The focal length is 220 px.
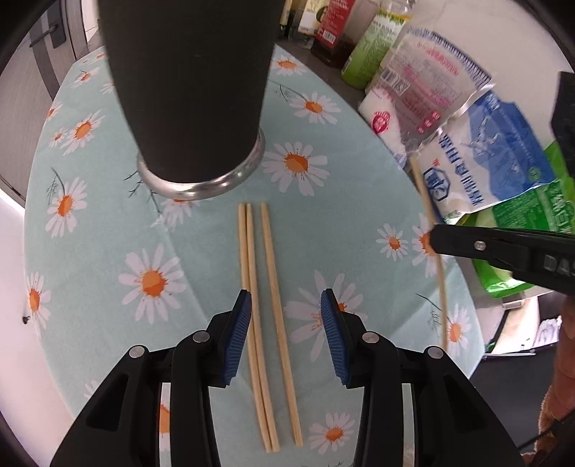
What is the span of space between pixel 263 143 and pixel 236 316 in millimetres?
158

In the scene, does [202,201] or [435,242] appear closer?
[435,242]

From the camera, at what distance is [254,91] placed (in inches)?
4.41

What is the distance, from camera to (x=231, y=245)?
0.157 metres

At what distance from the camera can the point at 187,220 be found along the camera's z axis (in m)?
0.155

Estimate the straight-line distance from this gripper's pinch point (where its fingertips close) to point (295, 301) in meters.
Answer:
0.027

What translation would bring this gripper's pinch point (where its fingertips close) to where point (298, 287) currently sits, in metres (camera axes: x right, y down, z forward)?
(0.007, -0.001, 0.028)

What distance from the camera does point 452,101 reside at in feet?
0.450

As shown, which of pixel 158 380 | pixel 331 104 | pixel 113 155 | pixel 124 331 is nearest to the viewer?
pixel 158 380

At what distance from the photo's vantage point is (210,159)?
0.139 metres

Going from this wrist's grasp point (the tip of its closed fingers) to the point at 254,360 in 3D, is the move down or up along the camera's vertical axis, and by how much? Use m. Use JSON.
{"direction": "down", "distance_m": 0.047}

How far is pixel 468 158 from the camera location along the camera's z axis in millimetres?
168

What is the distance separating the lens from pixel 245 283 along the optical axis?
5.88 inches

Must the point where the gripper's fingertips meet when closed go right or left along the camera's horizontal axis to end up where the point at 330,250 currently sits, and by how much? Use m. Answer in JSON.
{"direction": "right", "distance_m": 0.033}

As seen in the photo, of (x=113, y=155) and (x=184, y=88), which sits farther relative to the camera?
(x=113, y=155)

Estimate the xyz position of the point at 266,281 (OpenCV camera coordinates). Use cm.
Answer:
(-1.6, 2.9, 15.5)

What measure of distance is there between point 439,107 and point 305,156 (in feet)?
0.497

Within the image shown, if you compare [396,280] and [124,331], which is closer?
[124,331]

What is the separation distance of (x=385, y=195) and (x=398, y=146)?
0.230ft

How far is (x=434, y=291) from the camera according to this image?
187 mm

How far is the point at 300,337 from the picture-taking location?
0.484ft

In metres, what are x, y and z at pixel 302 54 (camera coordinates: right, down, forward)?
(0.022, -0.318, 0.280)

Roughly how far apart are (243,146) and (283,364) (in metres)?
0.161

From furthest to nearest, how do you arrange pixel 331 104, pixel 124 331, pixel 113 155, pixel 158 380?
pixel 331 104 > pixel 113 155 > pixel 124 331 > pixel 158 380

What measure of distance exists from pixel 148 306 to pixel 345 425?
17.8cm

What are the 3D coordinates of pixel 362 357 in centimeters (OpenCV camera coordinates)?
(2.7, 4.3, 7.1)

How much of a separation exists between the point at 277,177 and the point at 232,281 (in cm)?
9.3
